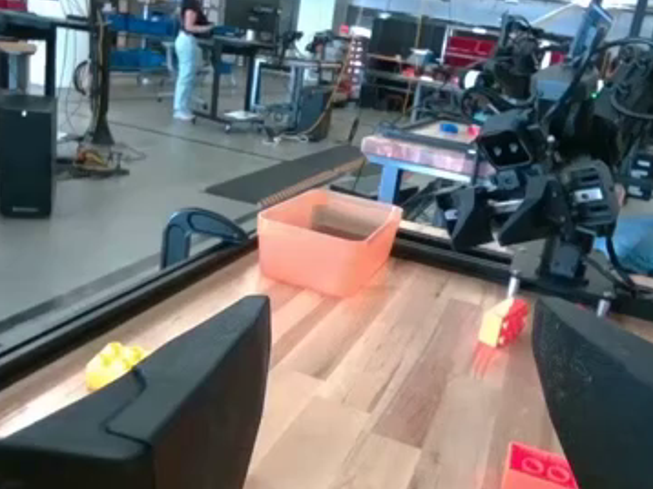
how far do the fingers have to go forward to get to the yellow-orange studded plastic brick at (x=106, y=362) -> roughly 26 centimetres
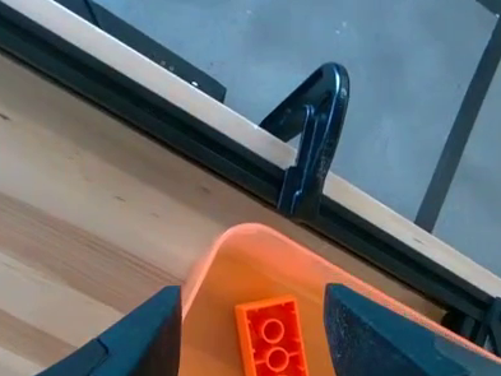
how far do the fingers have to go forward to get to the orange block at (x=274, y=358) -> roughly 10 centimetres
